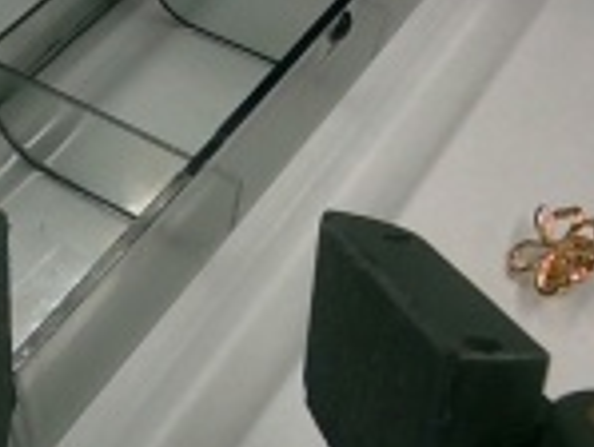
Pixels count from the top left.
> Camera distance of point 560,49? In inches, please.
9 inches
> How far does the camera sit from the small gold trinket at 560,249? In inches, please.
7 inches
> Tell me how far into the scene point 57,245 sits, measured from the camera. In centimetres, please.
17 centimetres
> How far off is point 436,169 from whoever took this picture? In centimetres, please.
20 centimetres
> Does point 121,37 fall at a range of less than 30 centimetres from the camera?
yes
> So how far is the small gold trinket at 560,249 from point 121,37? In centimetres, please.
11 centimetres
